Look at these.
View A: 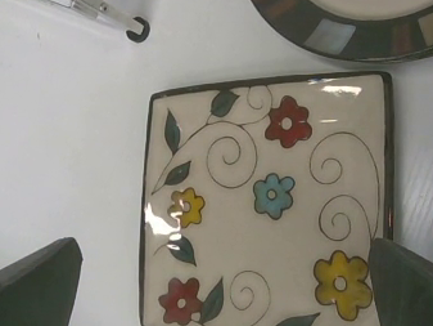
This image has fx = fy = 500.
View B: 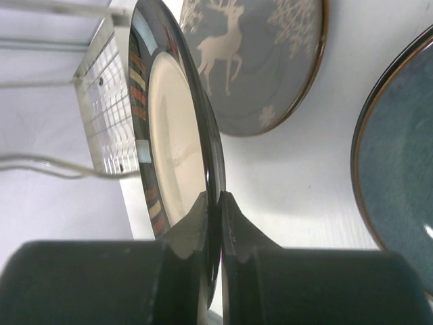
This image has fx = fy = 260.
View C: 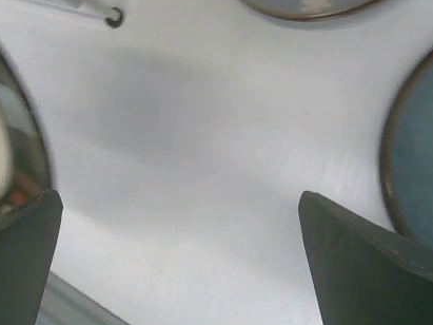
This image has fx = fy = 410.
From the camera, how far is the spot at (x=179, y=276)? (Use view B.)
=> 0.045 meters or so.
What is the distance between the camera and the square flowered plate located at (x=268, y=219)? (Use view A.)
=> 0.402 meters, roughly.
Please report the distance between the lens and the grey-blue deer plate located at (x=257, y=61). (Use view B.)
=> I'd estimate 0.282 meters.
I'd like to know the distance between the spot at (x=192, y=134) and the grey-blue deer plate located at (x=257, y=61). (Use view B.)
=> I get 0.131 meters.
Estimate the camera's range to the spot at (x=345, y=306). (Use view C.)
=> Around 0.113 meters.
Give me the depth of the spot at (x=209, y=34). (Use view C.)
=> That's 0.417 meters.
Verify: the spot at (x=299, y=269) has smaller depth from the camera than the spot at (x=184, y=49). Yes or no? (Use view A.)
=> yes
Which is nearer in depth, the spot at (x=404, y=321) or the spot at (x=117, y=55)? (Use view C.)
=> The spot at (x=404, y=321) is closer.
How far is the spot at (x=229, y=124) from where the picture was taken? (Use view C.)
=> 0.400 meters from the camera.
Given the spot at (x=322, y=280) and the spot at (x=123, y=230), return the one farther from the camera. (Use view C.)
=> The spot at (x=123, y=230) is the farther one.
